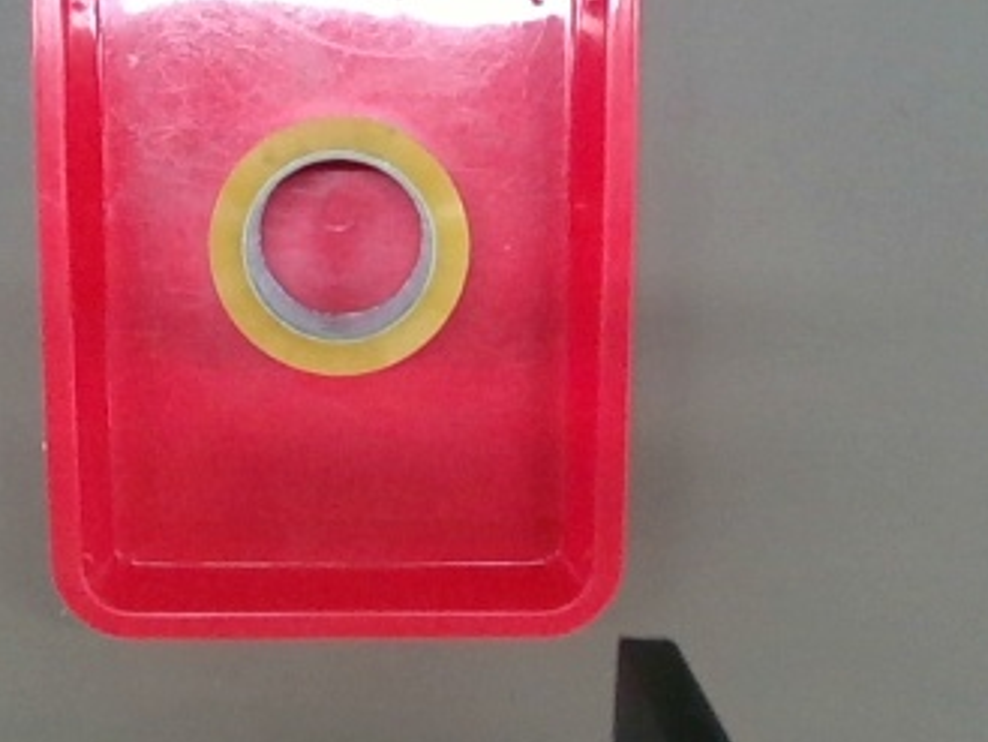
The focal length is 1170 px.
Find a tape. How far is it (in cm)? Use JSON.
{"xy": [337, 343], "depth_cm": 50.0}
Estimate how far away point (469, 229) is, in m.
0.546
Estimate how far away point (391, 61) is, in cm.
53.6
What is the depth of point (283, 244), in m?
0.547
